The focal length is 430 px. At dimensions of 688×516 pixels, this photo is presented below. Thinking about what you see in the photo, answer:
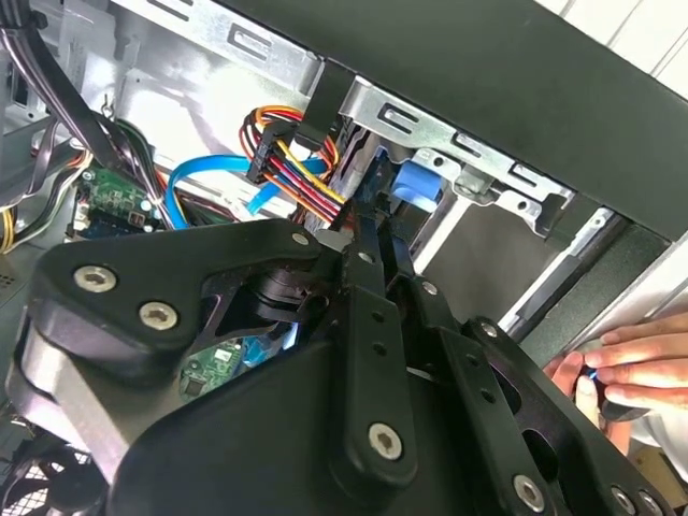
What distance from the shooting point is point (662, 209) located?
0.137 m

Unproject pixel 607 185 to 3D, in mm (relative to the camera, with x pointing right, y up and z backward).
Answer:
(84, 22, -133)

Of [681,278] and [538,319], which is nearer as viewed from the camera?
[538,319]

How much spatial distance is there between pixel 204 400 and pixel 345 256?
6.0 cm

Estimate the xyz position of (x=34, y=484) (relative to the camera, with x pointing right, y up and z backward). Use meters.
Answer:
(-0.239, -0.177, -0.328)

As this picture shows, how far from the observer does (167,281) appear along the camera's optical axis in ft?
0.249

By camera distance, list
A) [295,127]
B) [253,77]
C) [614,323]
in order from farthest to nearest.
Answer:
1. [614,323]
2. [253,77]
3. [295,127]

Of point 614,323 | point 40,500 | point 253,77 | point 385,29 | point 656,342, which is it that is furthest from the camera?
point 614,323

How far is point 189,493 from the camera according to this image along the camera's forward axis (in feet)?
0.170

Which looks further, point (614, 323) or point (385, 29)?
point (614, 323)

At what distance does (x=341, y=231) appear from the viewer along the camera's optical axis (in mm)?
141

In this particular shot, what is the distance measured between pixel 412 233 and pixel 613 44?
8.51 inches

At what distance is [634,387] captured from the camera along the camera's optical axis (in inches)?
13.99

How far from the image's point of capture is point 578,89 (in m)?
0.120

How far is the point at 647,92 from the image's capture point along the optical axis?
0.393 feet

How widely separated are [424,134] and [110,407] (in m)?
0.108

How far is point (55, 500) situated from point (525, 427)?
0.371 m

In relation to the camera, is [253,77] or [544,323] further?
[253,77]

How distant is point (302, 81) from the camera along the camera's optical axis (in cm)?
12.2

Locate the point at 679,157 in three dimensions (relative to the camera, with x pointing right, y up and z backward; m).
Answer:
(0.103, 0.030, -0.129)

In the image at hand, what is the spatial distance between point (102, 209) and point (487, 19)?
292 millimetres

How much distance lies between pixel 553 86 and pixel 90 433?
13.5 cm

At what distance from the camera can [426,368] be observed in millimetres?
101
